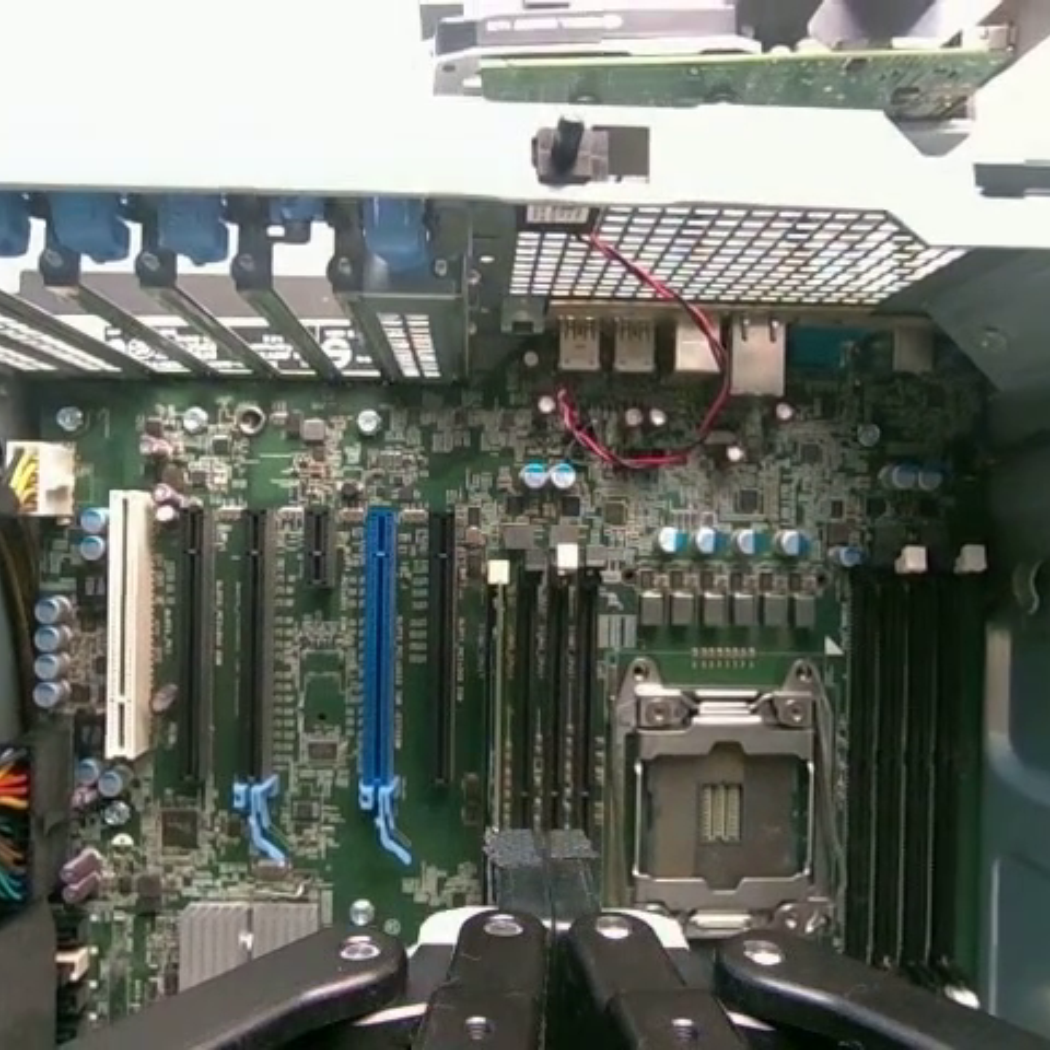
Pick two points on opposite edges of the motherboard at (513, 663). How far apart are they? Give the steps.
Physical size ≈ 27.7 cm
Endpoints: (45, 706), (860, 632)
Size in the image = √((860 − 45)² + (706 − 632)²) = 818 px
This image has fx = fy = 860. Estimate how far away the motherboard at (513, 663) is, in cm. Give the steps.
Depth = focal length × physical size / size in the image = 860 × 27.7 / 818 = 29.1 cm
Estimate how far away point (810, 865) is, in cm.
29.3
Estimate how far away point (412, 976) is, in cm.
9.2
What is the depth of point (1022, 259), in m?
0.202
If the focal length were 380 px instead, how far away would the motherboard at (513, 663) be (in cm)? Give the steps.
Depth = focal length × physical size / size in the image = 380 × 27.7 / 818 = 12.9 cm
